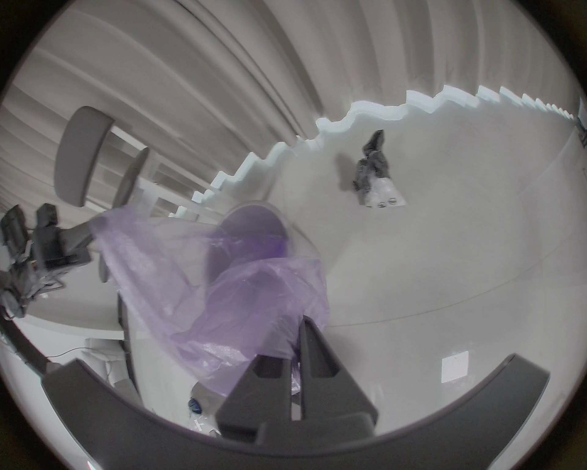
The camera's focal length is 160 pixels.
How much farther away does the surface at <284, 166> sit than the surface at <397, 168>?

22.2cm

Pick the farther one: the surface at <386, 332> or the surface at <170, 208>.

the surface at <170, 208>

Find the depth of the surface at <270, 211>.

28.3cm

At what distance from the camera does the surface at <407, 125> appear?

42.5cm

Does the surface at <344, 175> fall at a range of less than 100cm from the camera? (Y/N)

Y

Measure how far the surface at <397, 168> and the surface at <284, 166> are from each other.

43.2cm

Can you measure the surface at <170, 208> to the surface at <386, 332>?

133.2cm

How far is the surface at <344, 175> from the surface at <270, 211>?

33.6cm

